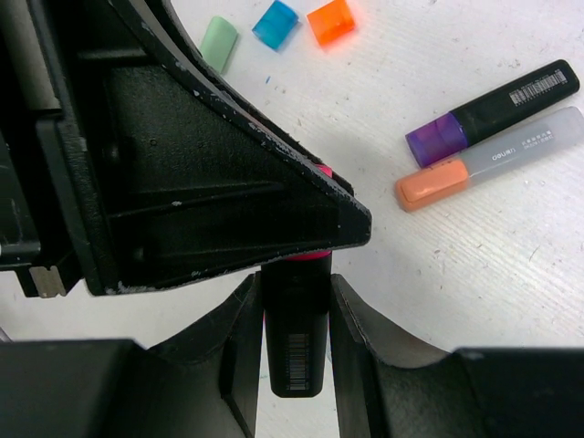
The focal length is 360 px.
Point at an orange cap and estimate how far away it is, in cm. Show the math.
Pixel: (444, 178)
Endpoints: (397, 198), (466, 169)
Apparent size = sqrt((466 - 397)**2 + (198 - 169)**2) = 75 px
Actual size ~ 4.6 cm
Depth = focal length * actual size / apparent size = 360 * 4.6 / 75 = 22.1 cm
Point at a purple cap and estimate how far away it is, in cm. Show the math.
Pixel: (439, 139)
Endpoints: (429, 123), (445, 157)
Apparent size = sqrt((445 - 429)**2 + (157 - 123)**2) = 38 px
Actual size ~ 2.5 cm
Depth = focal length * actual size / apparent size = 360 * 2.5 / 38 = 23.7 cm
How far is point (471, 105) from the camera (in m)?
0.232
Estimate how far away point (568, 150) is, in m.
0.225
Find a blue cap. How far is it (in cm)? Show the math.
Pixel: (275, 26)
Endpoints: (263, 15), (288, 34)
Apparent size = sqrt((288 - 263)**2 + (34 - 15)**2) = 31 px
Actual size ~ 2.4 cm
Depth = focal length * actual size / apparent size = 360 * 2.4 / 31 = 27.9 cm
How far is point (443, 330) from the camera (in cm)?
23.9
